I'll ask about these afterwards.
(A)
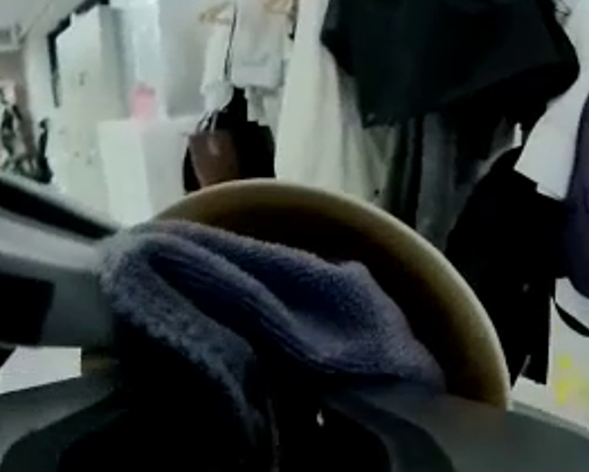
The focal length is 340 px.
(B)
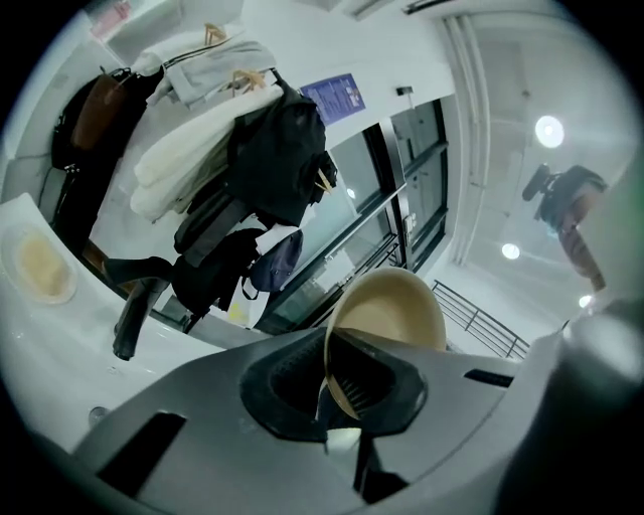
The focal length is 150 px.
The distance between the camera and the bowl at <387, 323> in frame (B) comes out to 13.4 centimetres.
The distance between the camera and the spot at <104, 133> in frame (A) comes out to 132.5 centimetres.
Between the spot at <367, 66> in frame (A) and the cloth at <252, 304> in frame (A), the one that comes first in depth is the cloth at <252, 304> in frame (A).
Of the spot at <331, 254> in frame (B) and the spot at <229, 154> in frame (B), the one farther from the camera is the spot at <331, 254> in frame (B).
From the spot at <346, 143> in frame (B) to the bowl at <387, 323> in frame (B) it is 174.0 centimetres.
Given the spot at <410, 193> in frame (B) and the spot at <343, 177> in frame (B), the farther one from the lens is the spot at <410, 193> in frame (B).
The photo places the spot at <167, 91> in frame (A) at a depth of 116.9 centimetres.
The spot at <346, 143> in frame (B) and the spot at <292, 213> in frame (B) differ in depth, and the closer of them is the spot at <292, 213> in frame (B).
